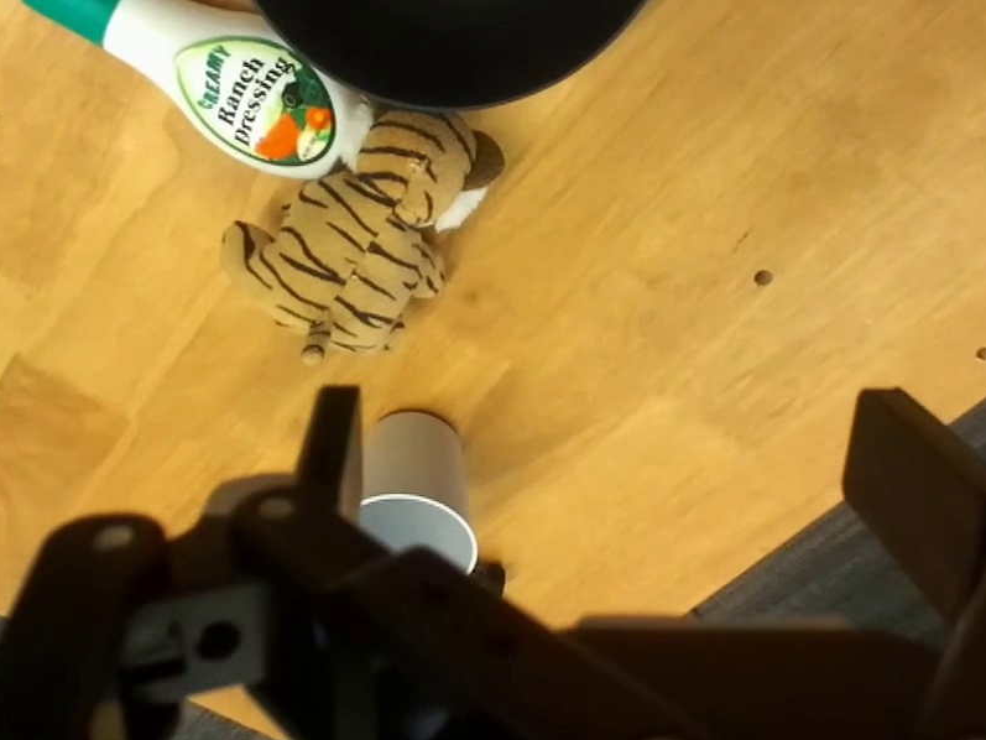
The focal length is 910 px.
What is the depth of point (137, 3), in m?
0.378
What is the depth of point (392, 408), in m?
0.532
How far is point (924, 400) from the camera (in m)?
0.505
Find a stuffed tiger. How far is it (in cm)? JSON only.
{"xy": [333, 271], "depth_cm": 38.9}
